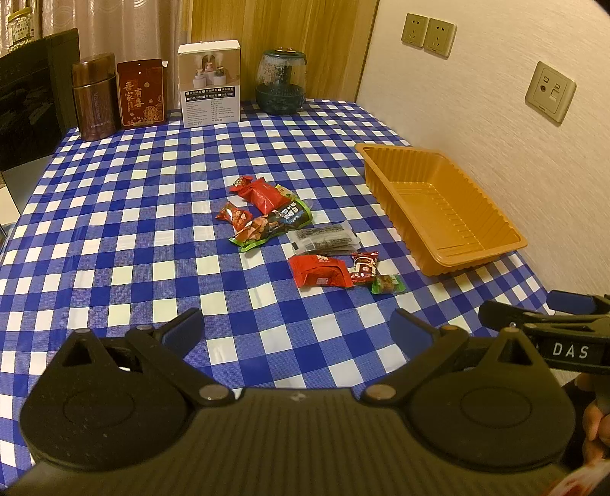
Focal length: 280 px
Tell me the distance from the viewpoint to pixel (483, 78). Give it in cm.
40.8 cm

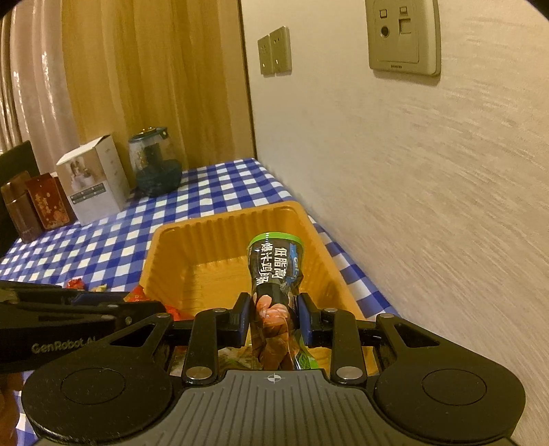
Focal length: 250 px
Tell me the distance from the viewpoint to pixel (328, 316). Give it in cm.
9.8 cm

